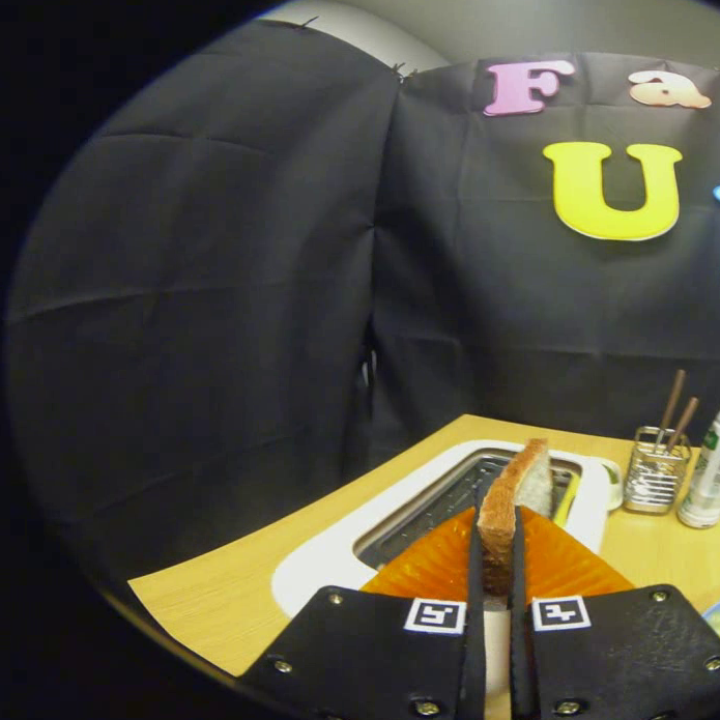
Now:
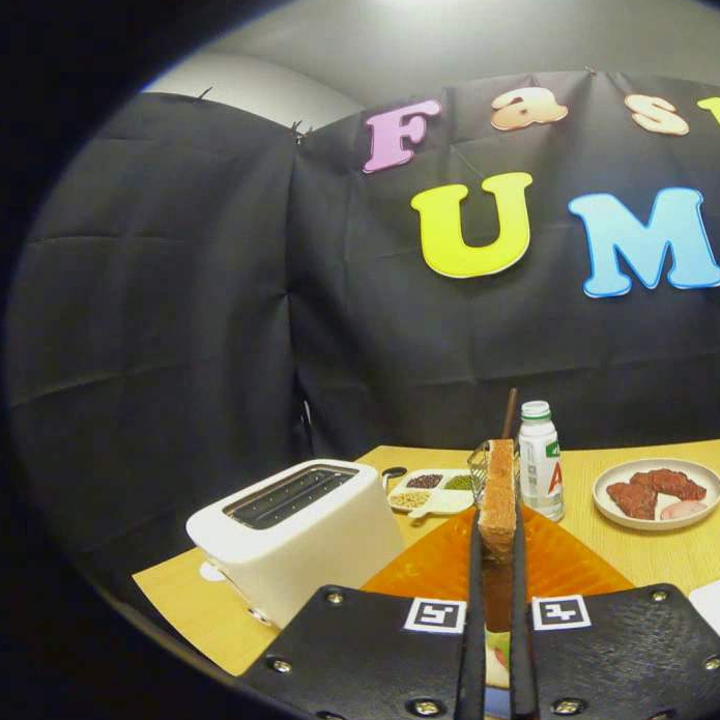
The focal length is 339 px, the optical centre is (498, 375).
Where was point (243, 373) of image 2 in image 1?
[309, 310]
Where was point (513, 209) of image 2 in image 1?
[661, 180]
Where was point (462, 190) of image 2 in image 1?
[605, 149]
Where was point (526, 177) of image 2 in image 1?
[675, 153]
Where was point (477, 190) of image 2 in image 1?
[621, 153]
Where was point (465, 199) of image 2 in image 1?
[608, 159]
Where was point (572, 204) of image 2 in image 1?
[717, 190]
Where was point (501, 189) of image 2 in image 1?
[649, 158]
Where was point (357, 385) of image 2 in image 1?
[449, 342]
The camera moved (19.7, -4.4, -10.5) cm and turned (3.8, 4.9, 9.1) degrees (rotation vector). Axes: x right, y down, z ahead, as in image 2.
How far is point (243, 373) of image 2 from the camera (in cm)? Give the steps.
Match in image 1: (309, 310)
Lens distortion: too large to triangulate
Depth by eye ≈ 71.9 cm
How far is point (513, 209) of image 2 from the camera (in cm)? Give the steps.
Match in image 1: (661, 180)
Lens distortion: too large to triangulate
Depth by eye ≈ 74.8 cm
